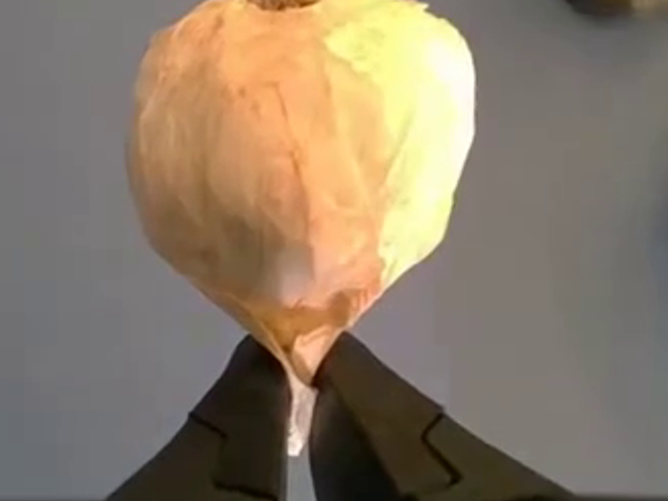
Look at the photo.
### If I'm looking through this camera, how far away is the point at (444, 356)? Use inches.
11.3 inches

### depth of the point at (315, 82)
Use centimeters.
8.4 centimeters

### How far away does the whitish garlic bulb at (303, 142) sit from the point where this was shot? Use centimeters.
8.2 centimeters

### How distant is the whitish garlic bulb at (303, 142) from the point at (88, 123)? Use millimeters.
200 millimeters

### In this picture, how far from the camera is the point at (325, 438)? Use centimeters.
8.5 centimeters

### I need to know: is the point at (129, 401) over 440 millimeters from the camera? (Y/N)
N

